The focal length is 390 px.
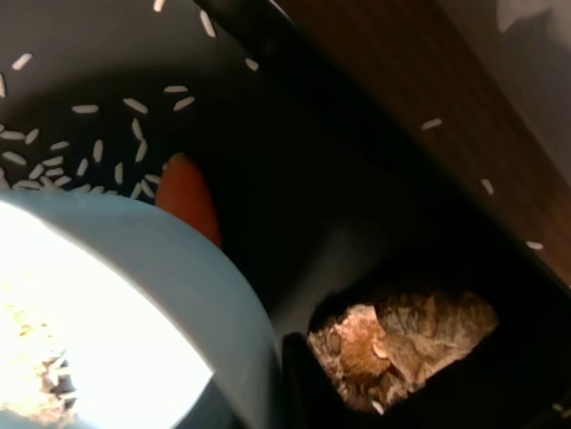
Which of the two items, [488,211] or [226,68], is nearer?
[226,68]

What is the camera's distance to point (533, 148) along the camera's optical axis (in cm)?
12.6

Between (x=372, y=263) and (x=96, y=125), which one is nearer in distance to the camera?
(x=96, y=125)

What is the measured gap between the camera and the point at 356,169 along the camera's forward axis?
0.404 feet

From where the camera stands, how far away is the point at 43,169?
11.4 centimetres

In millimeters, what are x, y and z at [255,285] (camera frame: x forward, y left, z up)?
(135, 11, -25)

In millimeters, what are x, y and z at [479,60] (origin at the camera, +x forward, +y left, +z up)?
(114, -56, 45)

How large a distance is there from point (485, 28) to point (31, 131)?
0.440 feet

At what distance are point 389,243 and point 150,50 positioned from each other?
9.6 cm

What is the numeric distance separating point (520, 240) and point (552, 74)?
55 millimetres

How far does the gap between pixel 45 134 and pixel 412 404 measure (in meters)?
0.149

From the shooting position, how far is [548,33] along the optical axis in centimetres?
11.2

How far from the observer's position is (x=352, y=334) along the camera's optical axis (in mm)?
135

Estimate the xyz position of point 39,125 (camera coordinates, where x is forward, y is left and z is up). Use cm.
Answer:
(10.9, 7.2, 2.6)

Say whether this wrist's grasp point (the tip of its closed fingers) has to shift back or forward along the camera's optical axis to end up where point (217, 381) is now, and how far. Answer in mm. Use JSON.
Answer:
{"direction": "back", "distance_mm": 29}

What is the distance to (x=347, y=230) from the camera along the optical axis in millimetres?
131

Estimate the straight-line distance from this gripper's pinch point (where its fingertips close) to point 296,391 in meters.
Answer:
0.031

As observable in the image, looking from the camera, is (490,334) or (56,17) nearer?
(56,17)

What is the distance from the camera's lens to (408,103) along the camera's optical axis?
0.383 ft

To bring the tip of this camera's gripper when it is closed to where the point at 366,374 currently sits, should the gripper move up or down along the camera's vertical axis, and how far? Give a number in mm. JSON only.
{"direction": "down", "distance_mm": 23}

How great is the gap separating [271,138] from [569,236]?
111mm

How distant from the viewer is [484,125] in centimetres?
12.1

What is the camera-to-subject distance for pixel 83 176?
116mm

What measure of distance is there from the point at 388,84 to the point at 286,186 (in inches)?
1.68

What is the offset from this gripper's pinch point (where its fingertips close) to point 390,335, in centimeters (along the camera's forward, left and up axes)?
(2.7, -3.8, -0.4)
